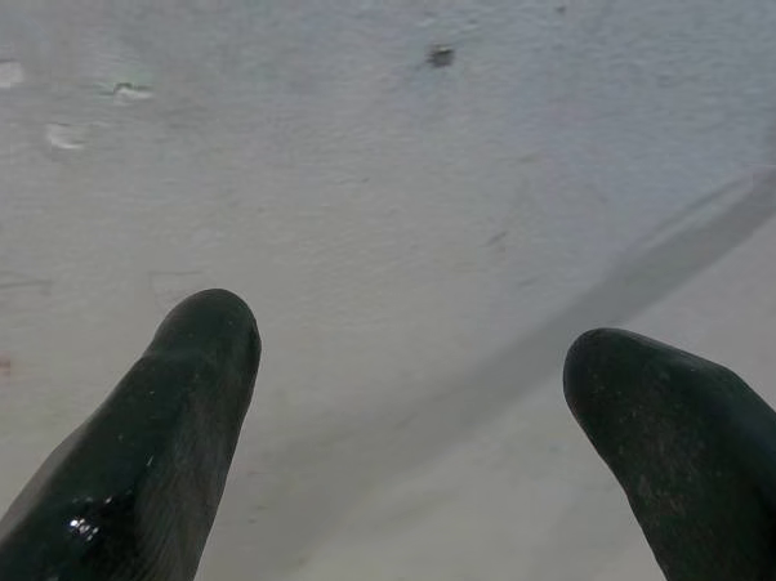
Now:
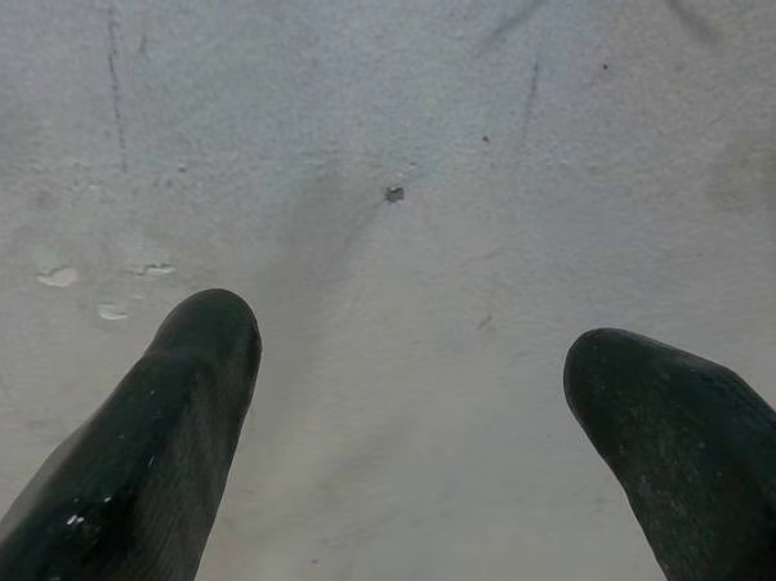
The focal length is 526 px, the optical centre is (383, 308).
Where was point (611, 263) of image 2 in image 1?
[646, 196]
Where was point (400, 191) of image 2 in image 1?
[449, 54]
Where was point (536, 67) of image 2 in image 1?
out of view
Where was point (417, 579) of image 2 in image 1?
[352, 507]
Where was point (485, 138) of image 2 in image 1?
[561, 9]
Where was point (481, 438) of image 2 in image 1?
[457, 368]
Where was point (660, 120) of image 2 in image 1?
[752, 34]
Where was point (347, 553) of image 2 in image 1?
[286, 471]
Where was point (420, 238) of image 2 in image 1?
[455, 121]
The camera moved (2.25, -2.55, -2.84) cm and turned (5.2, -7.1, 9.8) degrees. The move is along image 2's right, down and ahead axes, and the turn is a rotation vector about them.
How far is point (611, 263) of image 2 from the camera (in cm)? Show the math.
Match in image 1: (646, 196)
Lens distortion: small
Corrected for the turn = (646, 196) rotated by (-5.2, 7.1, -9.8) degrees = (706, 188)
Shift in x = 706 - 611 = 95 px
Pixels from centre = 706 - 383 = 323 px
Depth = (focal length * move right - pixels from centre * move ahead) / shift = (526 * 2.25 - 323 * (-2.84)) / 95 = (1183.5 - (-917.32)) / 95 = 2100.82 / 95 = 22.1 cm
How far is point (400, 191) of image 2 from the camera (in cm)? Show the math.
Match in image 1: (449, 54)
Lens distortion: small
Corrected for the turn = (449, 54) rotated by (-5.2, 7.1, -9.8) degrees = (473, 94)
Shift in y = 94 - 191 = -97 px
Pixels from centre = 94 - 308 = -214 px
Depth = (focal length * move down - pixels from centre * move ahead) / shift = (526 * (-2.55) - (-214) * (-2.84)) / (-97) = (-1341.3 - 607.76) / (-97) = -1949.06 / (-97) = 20.1 cm
